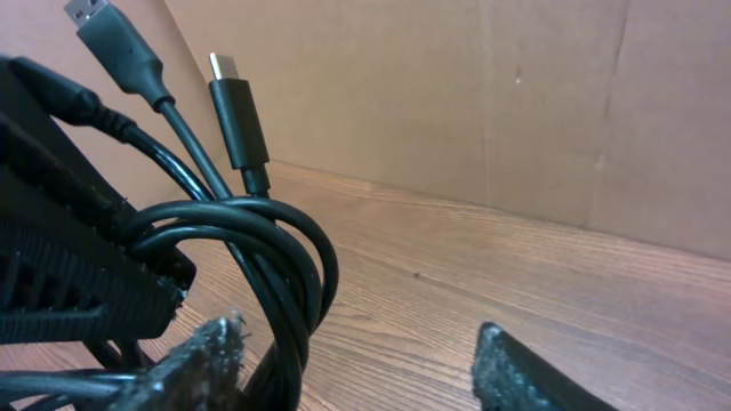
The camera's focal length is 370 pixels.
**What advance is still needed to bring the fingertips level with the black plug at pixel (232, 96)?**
Estimated 2.2 centimeters.

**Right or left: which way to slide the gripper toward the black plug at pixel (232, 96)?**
Should be left.

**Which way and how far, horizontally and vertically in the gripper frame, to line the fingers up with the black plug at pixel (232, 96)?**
Move 3.2 centimeters to the left and 5.7 centimeters up.

